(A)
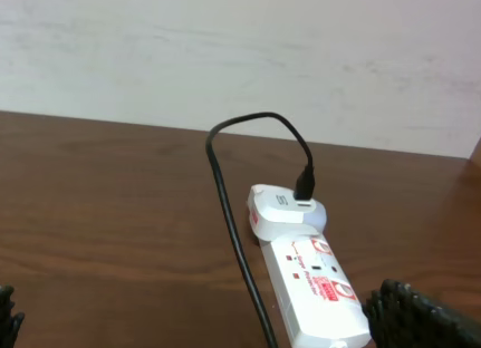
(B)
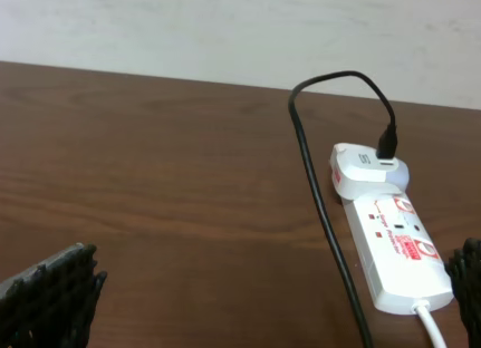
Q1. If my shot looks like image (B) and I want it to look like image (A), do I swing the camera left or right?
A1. right

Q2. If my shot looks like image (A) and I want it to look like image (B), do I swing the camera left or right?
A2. left

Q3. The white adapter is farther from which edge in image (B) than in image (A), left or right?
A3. left

